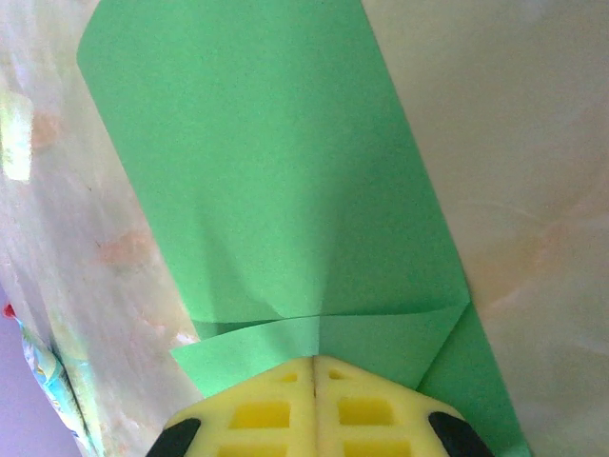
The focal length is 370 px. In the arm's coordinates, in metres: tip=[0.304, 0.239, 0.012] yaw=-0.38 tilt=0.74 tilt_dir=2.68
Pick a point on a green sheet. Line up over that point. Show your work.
Green sheet: at (257, 124)
Where the gripper would land: (319, 370)
Gap right in the picture ~ -0.015 m
Gap up in the picture ~ 0.060 m
Picture right, in the arm's axes = (cos(yaw), sin(yaw)) = (cos(-0.38), sin(-0.38)) = (0.929, -0.371)
Picture up, in the arm's axes = (-sin(yaw), cos(yaw)) = (0.371, 0.929)
Move = gap right * picture right + gap up * picture up = -0.015 * (0.929, -0.371) + 0.060 * (0.371, 0.929) = (0.008, 0.061) m
New position = tip + move = (0.304, 0.239) + (0.008, 0.061) = (0.312, 0.300) m
Distance to move = sqrt(0.008**2 + 0.061**2) = 0.062 m
Already lined up (within 0.02 m)? 0.062 >= 0.02, so no
